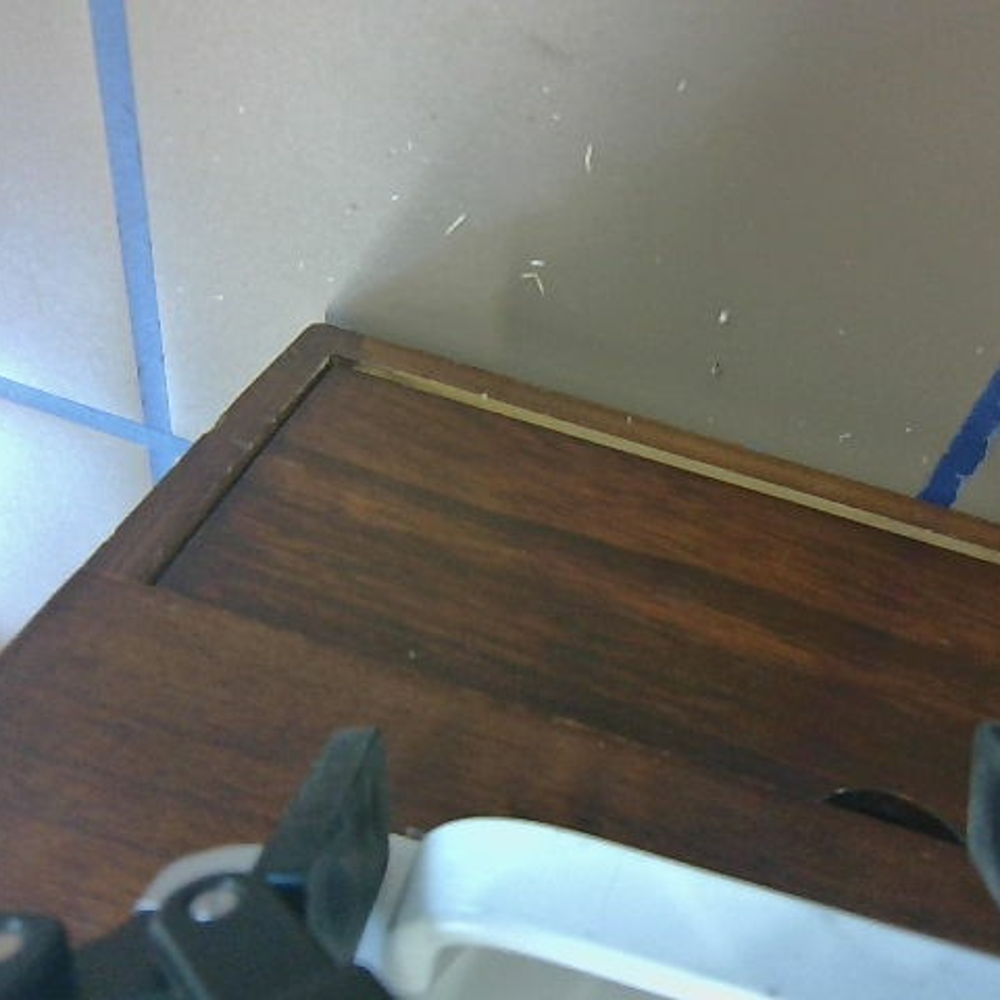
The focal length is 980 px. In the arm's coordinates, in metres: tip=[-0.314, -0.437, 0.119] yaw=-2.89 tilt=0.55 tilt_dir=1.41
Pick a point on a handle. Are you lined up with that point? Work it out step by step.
Handle: pixel (611, 886)
Where the gripper would land: (770, 344)
Gap right in the image: about -0.006 m
Gap up in the image: about -0.010 m
Image right, in the arm's axes = (cos(yaw), sin(yaw)) = (cos(-2.89), sin(-2.89)) = (-0.969, -0.249)
Image up, in the arm's axes = (-sin(yaw), cos(yaw)) = (0.249, -0.969)
Move = gap right * image right + gap up * image up = -0.006 * (-0.969, -0.249) + (-0.010) * (0.249, -0.969) = (0.003, 0.011) m
Goal = tip + move = (-0.314, -0.437) + (0.003, 0.011) = (-0.311, -0.426) m
Distance to move = sqrt(0.003^2 + 0.011^2) = 0.011 m
Lined up (within 0.02 m)? 0.011 < 0.02, so yes
